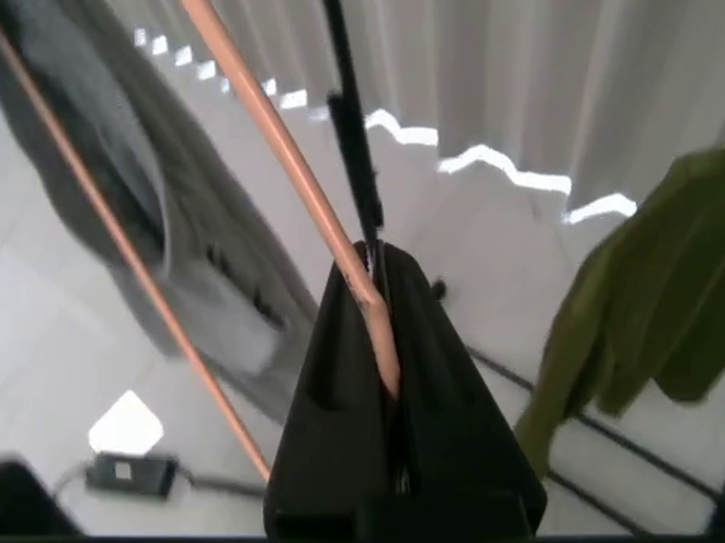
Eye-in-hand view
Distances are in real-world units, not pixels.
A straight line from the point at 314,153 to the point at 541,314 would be 3.1 ft long.
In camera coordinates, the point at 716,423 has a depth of 3.5 ft.
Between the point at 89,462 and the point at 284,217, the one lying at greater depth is the point at 284,217.
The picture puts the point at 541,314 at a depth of 4.2 ft.
